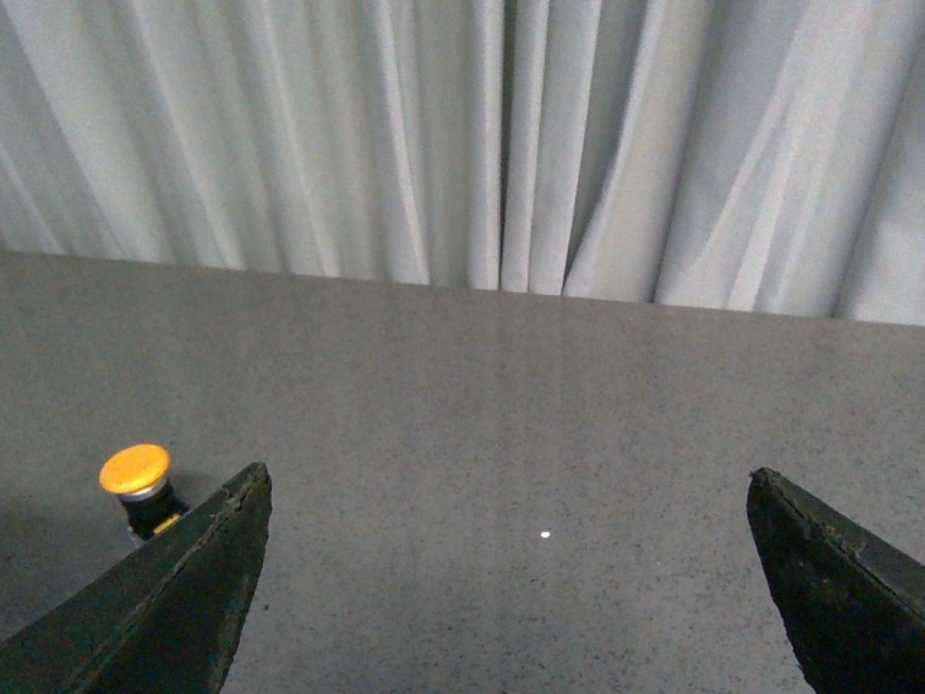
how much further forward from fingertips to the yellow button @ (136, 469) 17.7 centimeters
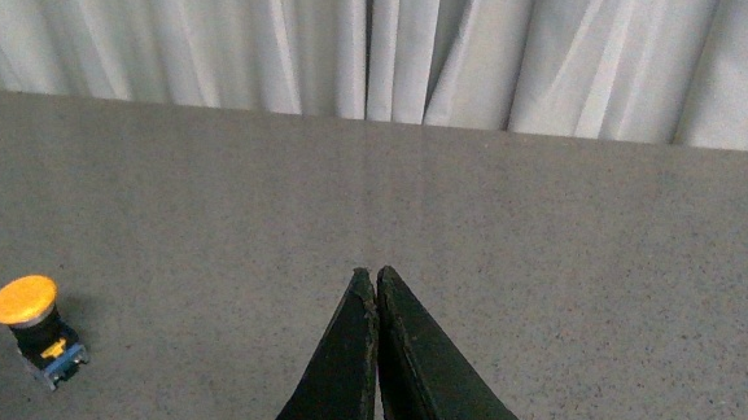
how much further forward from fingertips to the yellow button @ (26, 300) 15.5 centimeters
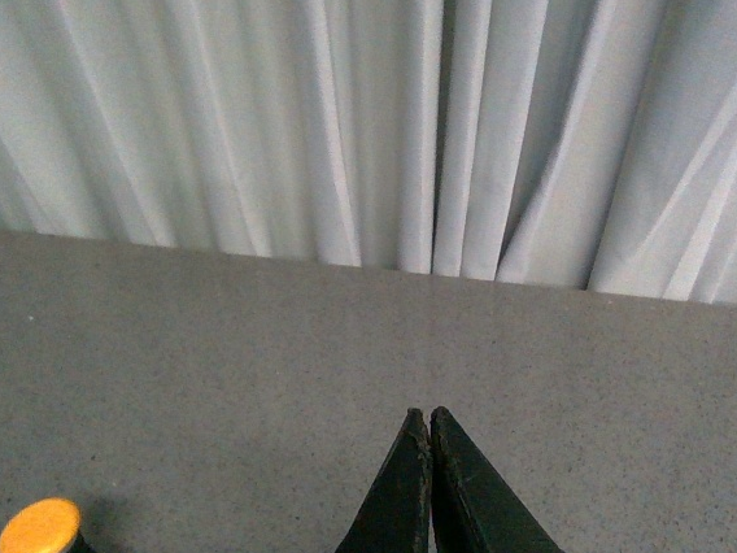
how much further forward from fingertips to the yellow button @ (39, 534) 9.0 centimeters
